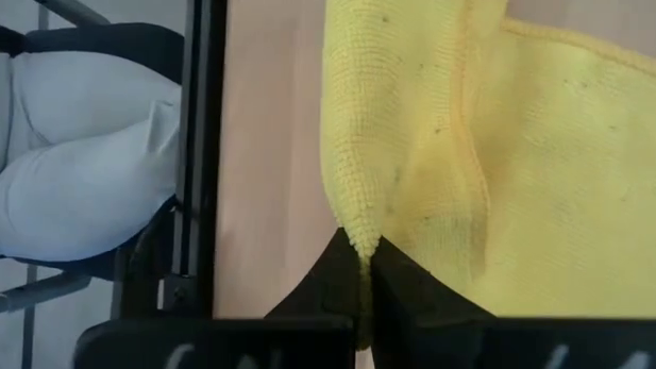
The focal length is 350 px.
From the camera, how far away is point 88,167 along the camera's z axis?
0.416m

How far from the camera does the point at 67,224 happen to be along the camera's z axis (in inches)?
17.03

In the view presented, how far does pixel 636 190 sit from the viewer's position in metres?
0.124

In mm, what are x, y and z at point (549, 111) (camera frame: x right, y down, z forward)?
(87, -29, 134)

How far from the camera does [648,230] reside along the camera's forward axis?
0.123 meters

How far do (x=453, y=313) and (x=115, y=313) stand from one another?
0.573 ft

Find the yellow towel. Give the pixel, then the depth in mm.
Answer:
(357,225), 93 mm

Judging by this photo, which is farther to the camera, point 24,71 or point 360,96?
point 24,71

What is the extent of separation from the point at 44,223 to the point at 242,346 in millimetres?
530

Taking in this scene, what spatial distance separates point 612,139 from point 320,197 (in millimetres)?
124

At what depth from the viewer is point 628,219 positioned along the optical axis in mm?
125

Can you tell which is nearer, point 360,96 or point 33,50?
point 360,96

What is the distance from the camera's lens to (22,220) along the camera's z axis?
438 millimetres

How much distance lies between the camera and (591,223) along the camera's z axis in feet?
0.422

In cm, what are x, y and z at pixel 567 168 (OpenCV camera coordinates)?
(9.3, -0.6, 13.2)

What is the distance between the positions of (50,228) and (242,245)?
0.386 metres

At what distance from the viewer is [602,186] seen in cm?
12.8

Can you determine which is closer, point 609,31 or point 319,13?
point 609,31
